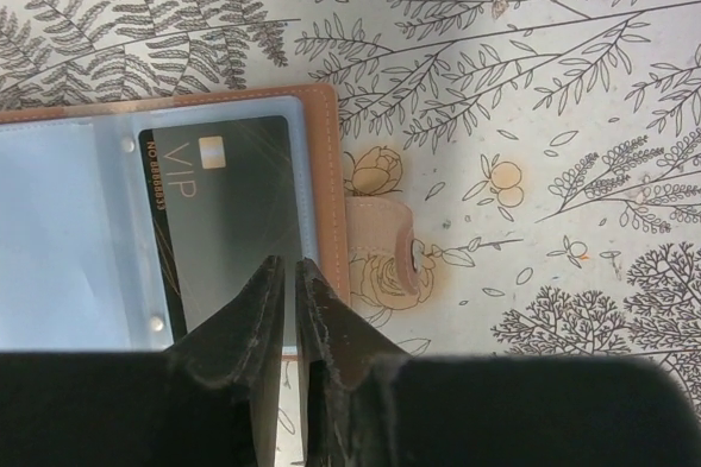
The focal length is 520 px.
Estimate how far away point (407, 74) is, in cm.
17.6
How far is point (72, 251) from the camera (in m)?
0.188
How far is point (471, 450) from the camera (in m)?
0.030
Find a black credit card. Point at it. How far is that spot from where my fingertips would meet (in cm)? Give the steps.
Where the fingertips would meet: pixel (289, 271), depth ~ 14.9 cm
Black credit card: pixel (218, 165), depth ~ 18.0 cm
Ahead = object depth - fingertip depth = 18.0 - 14.9 = 3.1 cm
Right of the fingertips ~ -2.5 cm
Down from the fingertips ~ -3.3 cm
Straight-line distance = sqrt(ahead**2 + right**2 + down**2) = sqrt(3.1**2 + (-2.5)**2 + (-3.3)**2) = 5.2 cm
